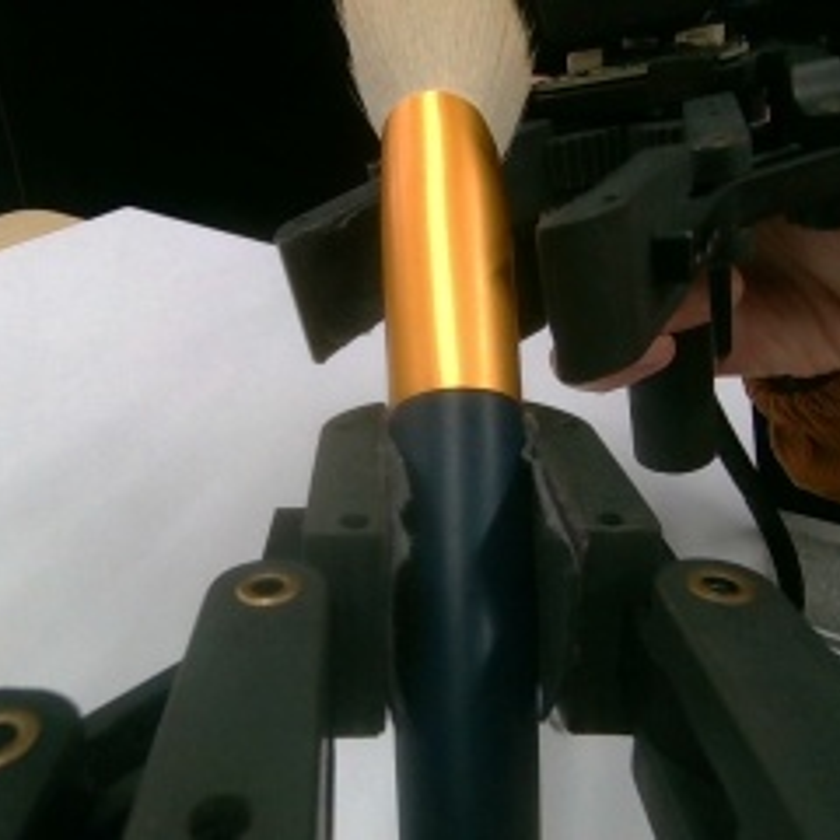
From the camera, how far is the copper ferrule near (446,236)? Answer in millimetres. 94
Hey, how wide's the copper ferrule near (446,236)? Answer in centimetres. 1.6
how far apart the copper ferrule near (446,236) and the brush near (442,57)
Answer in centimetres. 2.5
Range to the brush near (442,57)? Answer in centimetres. 10.0
